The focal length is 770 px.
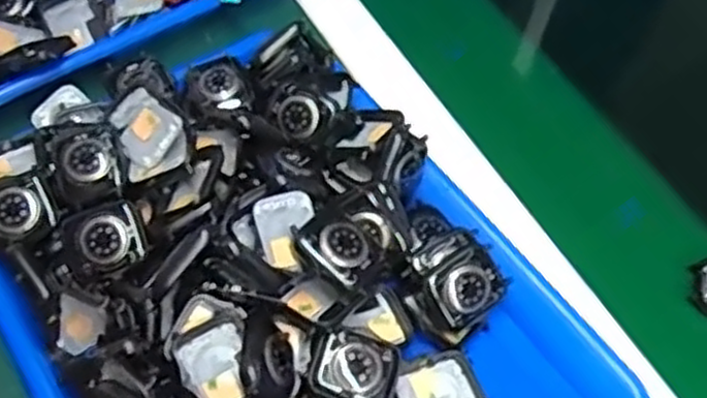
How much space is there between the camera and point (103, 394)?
33.3cm

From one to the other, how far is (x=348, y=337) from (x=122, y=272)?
4.77 inches

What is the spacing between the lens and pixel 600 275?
0.88 meters

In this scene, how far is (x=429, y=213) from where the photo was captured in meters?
0.44

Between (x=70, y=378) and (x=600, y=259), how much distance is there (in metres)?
0.66

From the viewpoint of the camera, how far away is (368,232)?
0.40 meters

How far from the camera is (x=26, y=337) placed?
395mm

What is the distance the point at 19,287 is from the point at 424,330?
0.22m

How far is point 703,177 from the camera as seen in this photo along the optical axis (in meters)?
0.95

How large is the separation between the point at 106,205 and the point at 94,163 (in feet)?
0.08

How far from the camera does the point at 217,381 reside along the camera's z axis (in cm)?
35.9

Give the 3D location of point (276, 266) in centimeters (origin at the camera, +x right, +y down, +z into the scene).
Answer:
(-3.9, 3.3, 38.3)

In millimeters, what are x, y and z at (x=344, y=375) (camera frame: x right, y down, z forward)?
(-5, 84, 370)

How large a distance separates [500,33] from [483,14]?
3.0 cm

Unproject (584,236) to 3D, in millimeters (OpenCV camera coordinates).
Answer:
(253, 41, 872)

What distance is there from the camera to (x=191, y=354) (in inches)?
14.23

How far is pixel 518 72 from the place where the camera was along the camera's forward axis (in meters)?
0.92
